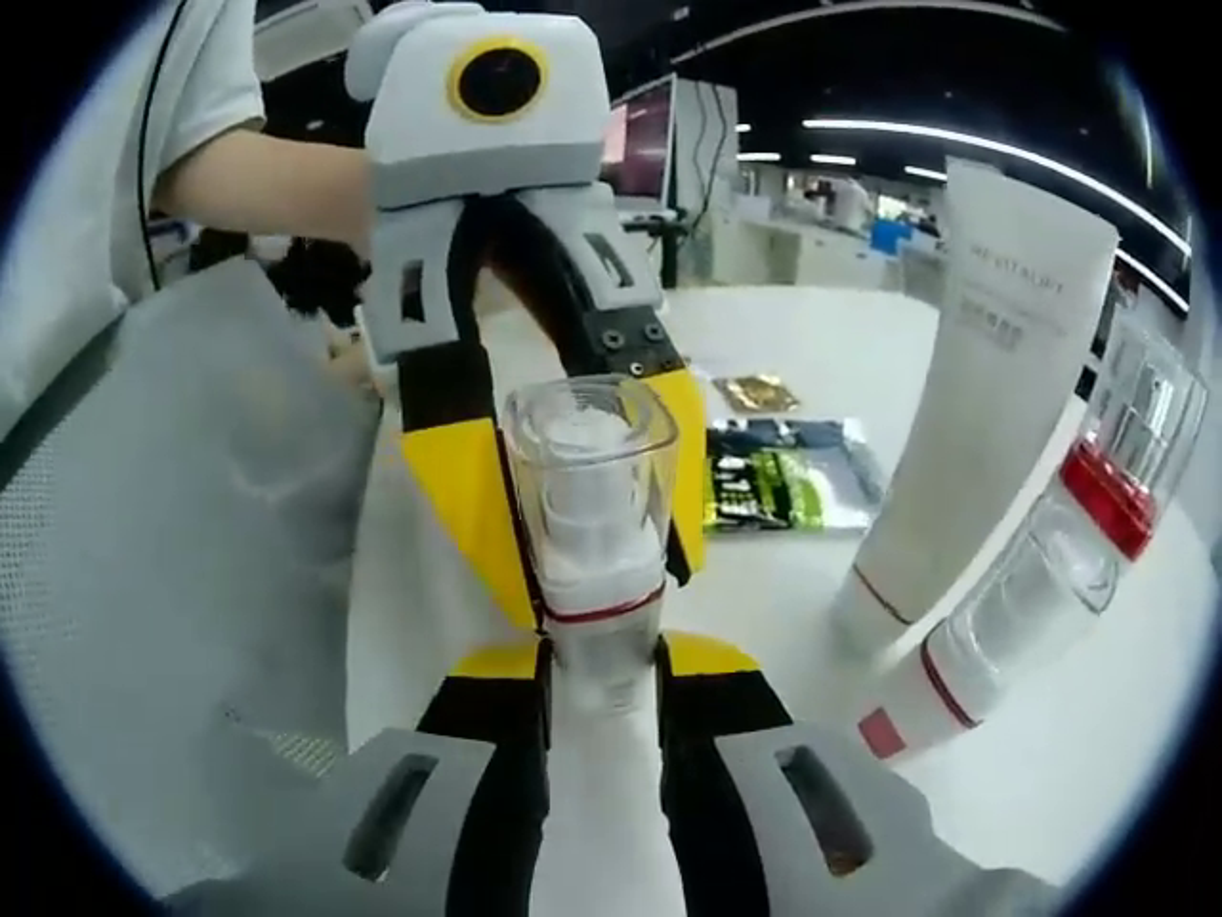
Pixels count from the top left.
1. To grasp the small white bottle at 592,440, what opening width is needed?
~2.7 cm
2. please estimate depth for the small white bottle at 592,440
~6.8 cm
